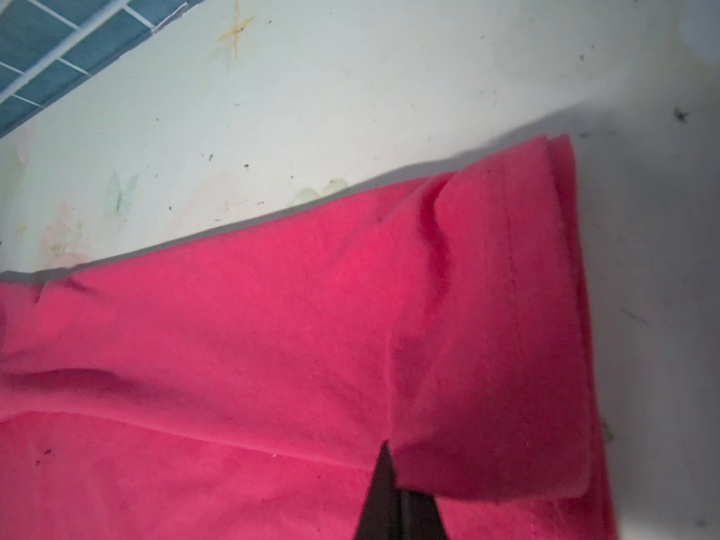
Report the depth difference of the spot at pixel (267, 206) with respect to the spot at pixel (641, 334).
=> The gap is 91 millimeters.
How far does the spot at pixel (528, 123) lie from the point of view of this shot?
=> That's 108 millimeters.
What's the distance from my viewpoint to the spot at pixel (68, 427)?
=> 254 millimeters.
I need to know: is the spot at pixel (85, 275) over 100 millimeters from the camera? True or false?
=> true
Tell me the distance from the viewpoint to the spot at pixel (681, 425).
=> Around 75 millimeters.
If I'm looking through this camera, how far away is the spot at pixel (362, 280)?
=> The spot at pixel (362, 280) sits about 125 millimeters away.
